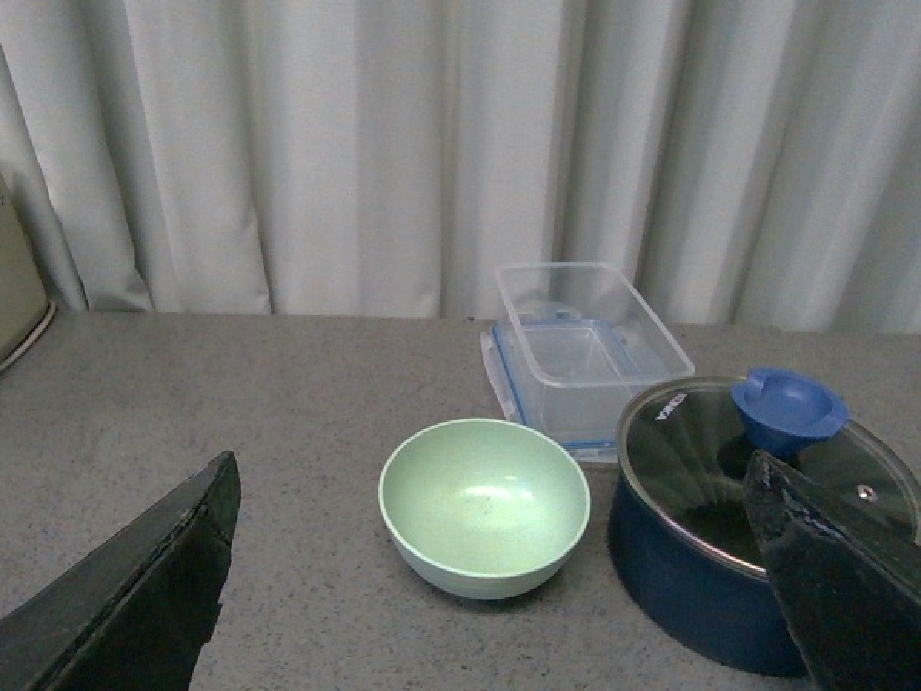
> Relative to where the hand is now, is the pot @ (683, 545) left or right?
right
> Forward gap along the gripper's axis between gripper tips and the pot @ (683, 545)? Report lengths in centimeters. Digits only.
14.9
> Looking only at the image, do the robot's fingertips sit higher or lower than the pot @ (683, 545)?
higher
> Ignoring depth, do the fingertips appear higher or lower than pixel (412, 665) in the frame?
higher
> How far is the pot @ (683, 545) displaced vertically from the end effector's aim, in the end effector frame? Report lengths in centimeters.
down: 19.3
